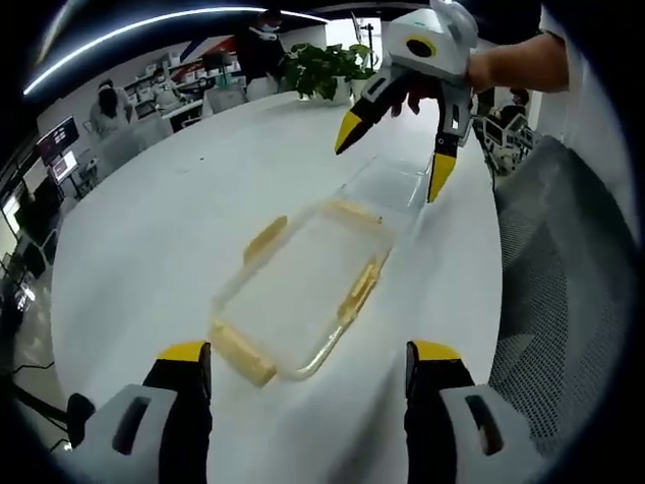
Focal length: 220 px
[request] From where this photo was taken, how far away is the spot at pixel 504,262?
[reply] 19.1 cm
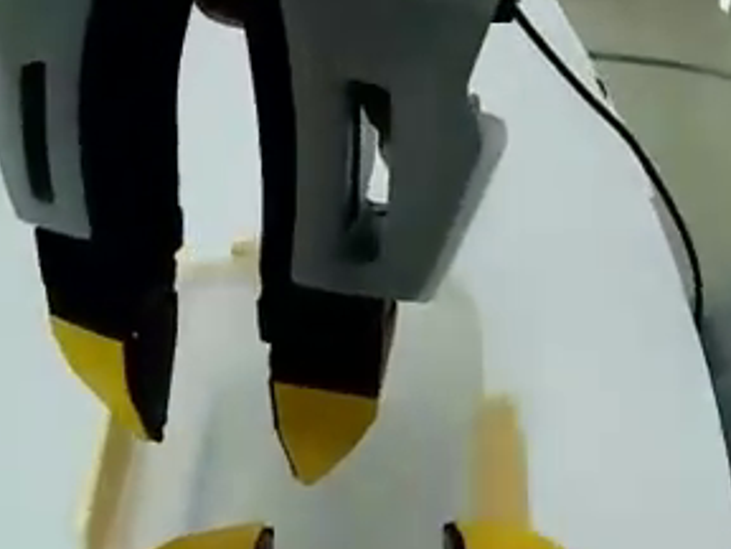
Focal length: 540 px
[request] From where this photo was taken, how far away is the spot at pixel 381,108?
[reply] 7.2 cm
